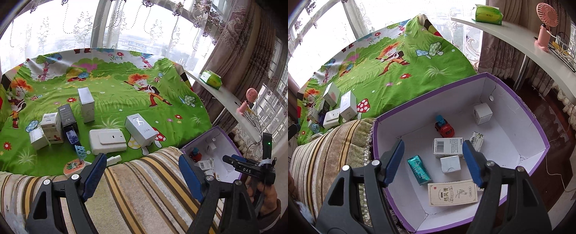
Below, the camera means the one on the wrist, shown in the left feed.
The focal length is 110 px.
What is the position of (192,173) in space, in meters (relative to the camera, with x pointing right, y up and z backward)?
(0.041, -0.039, -0.077)

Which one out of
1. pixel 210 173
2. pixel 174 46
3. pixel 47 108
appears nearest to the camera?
pixel 47 108

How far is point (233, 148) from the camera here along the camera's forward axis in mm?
384

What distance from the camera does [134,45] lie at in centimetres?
59.5

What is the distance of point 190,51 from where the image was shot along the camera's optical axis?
699 millimetres

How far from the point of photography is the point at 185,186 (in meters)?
0.151

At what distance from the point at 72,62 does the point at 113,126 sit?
1.526 ft

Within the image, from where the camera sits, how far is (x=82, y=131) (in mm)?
265

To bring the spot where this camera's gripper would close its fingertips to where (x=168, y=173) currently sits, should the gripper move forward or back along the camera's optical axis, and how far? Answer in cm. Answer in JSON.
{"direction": "forward", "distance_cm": 4.4}

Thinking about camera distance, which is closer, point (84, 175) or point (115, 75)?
point (84, 175)

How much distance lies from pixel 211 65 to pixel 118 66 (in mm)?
821

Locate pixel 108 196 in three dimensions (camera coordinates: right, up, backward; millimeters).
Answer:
(-46, -97, -124)

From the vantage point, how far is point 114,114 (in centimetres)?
33.9

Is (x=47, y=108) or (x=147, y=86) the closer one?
(x=47, y=108)

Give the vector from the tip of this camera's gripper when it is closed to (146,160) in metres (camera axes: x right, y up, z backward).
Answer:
(0.010, -0.038, -0.082)

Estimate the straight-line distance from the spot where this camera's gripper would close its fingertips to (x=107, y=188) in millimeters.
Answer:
76

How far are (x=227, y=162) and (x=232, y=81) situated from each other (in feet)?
3.824

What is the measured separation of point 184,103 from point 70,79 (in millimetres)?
536

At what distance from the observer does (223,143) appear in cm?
42.8

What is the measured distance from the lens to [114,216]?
9.7cm

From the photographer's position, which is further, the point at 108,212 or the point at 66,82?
the point at 66,82

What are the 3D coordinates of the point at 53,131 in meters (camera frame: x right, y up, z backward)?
(-0.193, -0.014, -0.186)

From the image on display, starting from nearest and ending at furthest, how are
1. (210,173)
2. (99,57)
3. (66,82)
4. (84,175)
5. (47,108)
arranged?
(84,175)
(47,108)
(210,173)
(66,82)
(99,57)

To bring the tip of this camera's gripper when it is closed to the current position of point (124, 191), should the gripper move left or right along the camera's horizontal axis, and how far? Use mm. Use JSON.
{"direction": "left", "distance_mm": 25}

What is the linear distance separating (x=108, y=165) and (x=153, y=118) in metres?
0.216

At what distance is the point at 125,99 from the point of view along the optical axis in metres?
0.409

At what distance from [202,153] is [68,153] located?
1.688 feet
